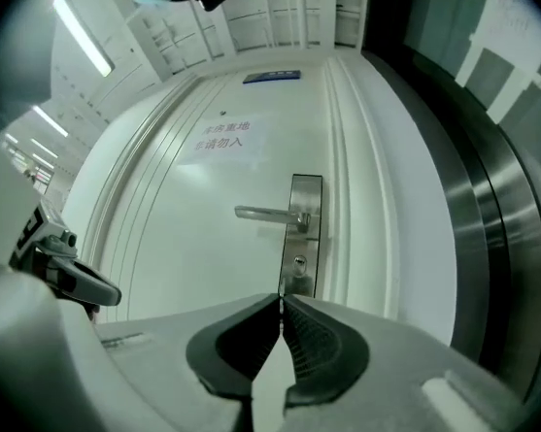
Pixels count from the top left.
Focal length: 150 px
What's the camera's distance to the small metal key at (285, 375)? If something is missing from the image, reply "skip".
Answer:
skip
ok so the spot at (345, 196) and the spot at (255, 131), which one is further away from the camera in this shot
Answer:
The spot at (255, 131) is more distant.
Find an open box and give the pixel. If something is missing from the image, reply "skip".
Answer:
skip
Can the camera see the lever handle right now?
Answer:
yes
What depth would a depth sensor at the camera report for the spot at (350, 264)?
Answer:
Somewhere near 21.7 centimetres.
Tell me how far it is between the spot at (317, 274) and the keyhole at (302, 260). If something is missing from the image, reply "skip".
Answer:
I'd say 3.7 centimetres.
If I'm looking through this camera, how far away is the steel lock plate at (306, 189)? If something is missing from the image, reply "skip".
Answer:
31.4 centimetres, roughly.
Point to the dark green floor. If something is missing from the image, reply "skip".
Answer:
skip
